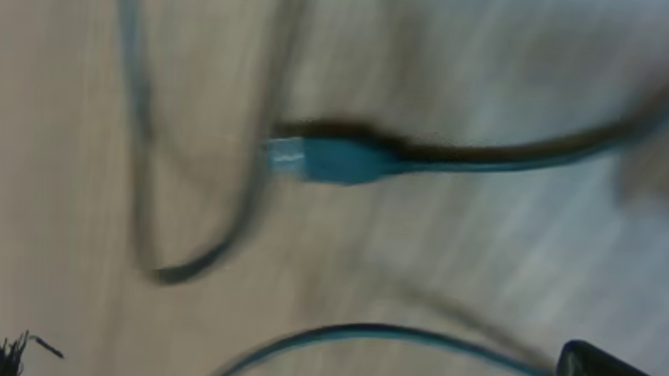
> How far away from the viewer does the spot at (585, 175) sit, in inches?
about 5.4 inches
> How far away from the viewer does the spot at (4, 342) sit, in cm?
about 40.8 centimetres
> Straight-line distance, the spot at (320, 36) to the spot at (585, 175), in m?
about 0.079 metres
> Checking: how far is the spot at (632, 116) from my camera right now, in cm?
about 12.8 centimetres
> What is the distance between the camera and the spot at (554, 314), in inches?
about 6.2 inches
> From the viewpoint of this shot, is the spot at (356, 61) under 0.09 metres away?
no
